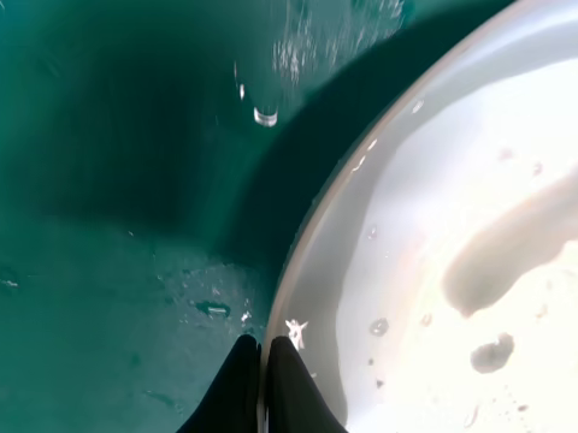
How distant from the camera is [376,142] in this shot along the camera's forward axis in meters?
0.10

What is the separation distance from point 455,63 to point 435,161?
2.5 centimetres

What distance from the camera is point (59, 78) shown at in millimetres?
91

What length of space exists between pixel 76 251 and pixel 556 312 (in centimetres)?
14.9

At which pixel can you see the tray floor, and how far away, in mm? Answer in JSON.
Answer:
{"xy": [57, 241], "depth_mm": 104}

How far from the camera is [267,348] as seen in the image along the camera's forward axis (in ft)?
0.40

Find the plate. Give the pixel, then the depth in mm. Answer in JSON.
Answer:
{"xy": [479, 241], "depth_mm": 115}

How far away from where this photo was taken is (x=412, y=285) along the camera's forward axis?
11.6 cm

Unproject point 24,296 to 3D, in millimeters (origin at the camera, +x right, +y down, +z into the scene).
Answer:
(-77, 23, 108)

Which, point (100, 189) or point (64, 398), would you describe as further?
point (64, 398)

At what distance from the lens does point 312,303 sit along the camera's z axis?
0.11 meters

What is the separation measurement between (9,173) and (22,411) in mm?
81

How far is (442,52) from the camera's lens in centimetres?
10.1

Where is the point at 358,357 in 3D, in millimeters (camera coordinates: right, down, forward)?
(21, 43, 119)

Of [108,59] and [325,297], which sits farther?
[325,297]

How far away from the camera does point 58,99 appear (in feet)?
0.30

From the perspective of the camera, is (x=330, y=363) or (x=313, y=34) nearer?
(x=313, y=34)

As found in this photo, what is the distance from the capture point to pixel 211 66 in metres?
0.10

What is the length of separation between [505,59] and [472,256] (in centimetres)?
5.3
